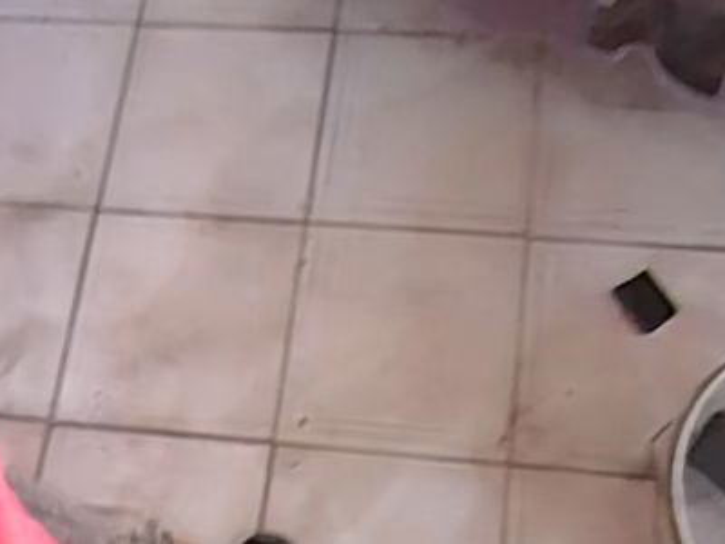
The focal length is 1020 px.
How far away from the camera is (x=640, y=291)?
1256 millimetres

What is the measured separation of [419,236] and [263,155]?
9.65 inches

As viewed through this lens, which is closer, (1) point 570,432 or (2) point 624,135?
(1) point 570,432

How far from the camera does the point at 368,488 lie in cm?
124.4

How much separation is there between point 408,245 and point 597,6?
1.283 ft

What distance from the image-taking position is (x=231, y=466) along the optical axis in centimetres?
127.1

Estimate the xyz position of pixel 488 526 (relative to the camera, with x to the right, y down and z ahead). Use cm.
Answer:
(15.1, 30.5, 121.2)

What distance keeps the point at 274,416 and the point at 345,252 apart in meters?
0.229

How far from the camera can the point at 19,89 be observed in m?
1.458

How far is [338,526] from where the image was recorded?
123.4 centimetres

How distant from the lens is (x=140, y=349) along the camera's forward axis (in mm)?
1311

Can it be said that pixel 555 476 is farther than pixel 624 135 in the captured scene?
No

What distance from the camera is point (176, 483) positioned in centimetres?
127.0

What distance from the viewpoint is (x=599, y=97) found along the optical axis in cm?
136.0

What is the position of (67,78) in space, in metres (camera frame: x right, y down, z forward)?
(-0.412, -0.270, 1.447)

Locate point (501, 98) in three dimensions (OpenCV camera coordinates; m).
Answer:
(0.187, -0.234, 1.368)

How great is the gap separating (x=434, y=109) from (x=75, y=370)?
0.577m

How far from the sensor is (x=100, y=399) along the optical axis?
1296 mm

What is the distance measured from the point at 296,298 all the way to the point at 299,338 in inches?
2.02

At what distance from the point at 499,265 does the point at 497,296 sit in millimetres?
42
